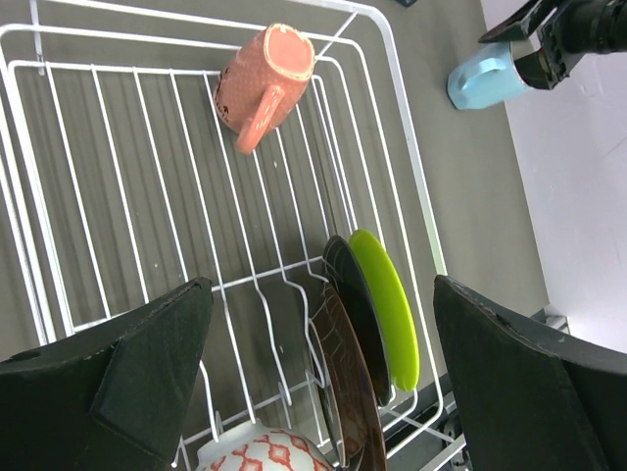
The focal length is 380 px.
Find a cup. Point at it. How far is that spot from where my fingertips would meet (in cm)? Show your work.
Where the fingertips would meet: at (321, 285), depth ≈ 14.9 cm
Cup: at (263, 83), depth ≈ 29.2 cm
Forward = object depth − fingertip depth = 29.2 − 14.9 = 14.3 cm
Right of the fingertips ≈ -4.3 cm
Down from the fingertips ≈ -13.6 cm
Total distance = √(forward² + right² + down²) = √(14.3² + (-4.3)² + (-13.6)²) = 20.2 cm
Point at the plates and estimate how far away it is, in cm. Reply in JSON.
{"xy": [387, 304], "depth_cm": 29.4}
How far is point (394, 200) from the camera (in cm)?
49.5
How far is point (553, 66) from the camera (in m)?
0.47
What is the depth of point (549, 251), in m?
0.71
